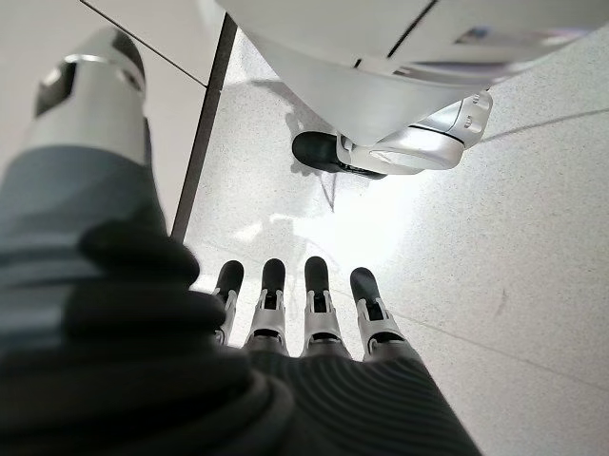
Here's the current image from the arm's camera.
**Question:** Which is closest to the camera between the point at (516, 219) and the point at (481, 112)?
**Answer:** point at (481, 112)

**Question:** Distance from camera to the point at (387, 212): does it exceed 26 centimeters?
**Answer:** yep

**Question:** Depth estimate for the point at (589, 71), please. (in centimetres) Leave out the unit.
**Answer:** 51.4

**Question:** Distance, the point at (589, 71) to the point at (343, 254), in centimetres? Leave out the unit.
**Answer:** 51.6

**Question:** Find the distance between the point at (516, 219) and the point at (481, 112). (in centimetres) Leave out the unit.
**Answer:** 34.2

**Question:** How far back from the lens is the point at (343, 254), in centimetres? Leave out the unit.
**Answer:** 59.7

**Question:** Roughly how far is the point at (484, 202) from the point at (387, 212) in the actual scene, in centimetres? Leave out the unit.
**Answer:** 16.8

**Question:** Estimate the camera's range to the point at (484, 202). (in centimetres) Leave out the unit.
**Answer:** 55.5

